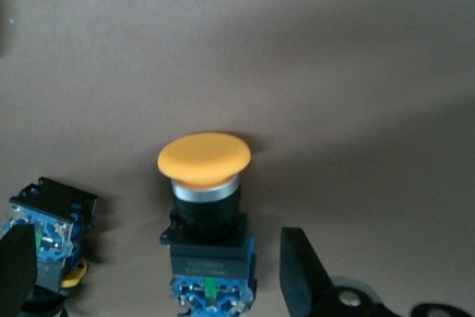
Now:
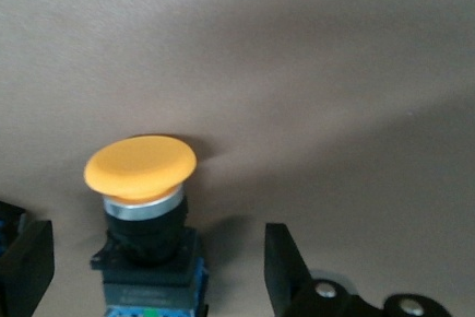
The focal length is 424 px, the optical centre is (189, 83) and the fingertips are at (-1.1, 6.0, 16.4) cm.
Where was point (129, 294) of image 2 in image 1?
[193, 265]
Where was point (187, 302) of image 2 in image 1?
[242, 273]
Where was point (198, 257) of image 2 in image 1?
[250, 237]
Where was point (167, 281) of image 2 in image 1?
[226, 255]
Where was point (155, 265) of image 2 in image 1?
[216, 241]
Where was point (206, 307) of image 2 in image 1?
[255, 281]
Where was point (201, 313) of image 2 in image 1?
[252, 284]
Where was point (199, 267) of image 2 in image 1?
[250, 246]
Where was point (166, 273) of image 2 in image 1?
[225, 248]
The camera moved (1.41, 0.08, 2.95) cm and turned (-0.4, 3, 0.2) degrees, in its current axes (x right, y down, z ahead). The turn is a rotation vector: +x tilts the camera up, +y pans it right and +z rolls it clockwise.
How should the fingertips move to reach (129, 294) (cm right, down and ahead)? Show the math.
In image 1: (193, 265)
Lens distortion: small
Corrected for the turn = (193, 265) rotated by (0.4, -3, -0.2) degrees = (171, 262)
Shift in x = 171 - 129 = 42 px
Pixels from centre = 171 - 189 = -18 px
Depth = (focal length * move right - pixels from centre * move ahead) / shift = (424 * 1.41 - (-18) * 2.95) / 42 = (597.84 - (-53.1)) / 42 = 650.94 / 42 = 15.5 cm
Right of the camera = (x - centre x) * depth / focal length = (129 - 189) * 15.5 / 424 = -2.2 cm
Down from the camera = (y - centre y) * depth / focal length = (294 - 83) * 15.5 / 424 = 7.7 cm
From the fingertips = (right, down, depth) - fingertips = (-2.2, 7.7, 15.5) - (-1.1, 6.0, 16.4) = (-1.1, 1.7, -0.9) cm
Between the fingers? maybe
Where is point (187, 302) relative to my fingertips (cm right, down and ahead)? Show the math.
In image 1: (242, 273)
Lens distortion: small
Corrected for the turn = (242, 273) rotated by (0.4, -3, -0.2) degrees = (220, 268)
Shift in y = 268 - 302 = -34 px
Pixels from centre = 268 - 83 = 185 px
Depth = (focal length * move down - pixels from centre * move ahead) / shift = (424 * 0.08 - 185 * 2.95) / (-34) = (33.92 - 545.75) / (-34) = -511.83 / (-34) = 15.1 cm
Right of the camera = (x - centre x) * depth / focal length = (187 - 189) * 15.1 / 424 = -0.1 cm
Down from the camera = (y - centre y) * depth / focal length = (302 - 83) * 15.1 / 424 = 7.8 cm
From the fingertips = (right, down, depth) - fingertips = (-0.1, 7.8, 15.1) - (-1.1, 6.0, 16.4) = (1.0, 1.8, -1.3) cm
Between the fingers? maybe
